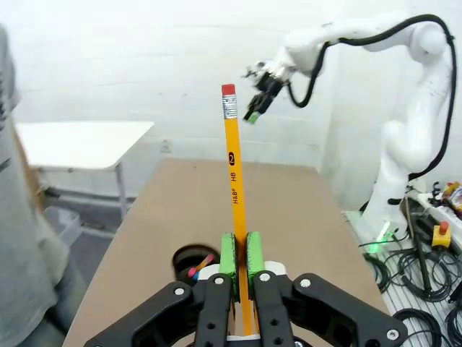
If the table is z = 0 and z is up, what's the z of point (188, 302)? Its height is 31.8 centimeters.
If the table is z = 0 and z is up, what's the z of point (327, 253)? Its height is 0.0 centimeters.
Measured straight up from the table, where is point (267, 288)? Its height is 32.4 centimeters.
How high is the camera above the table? The camera is at 40.8 centimeters.
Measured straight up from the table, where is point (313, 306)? Its height is 32.2 centimeters.
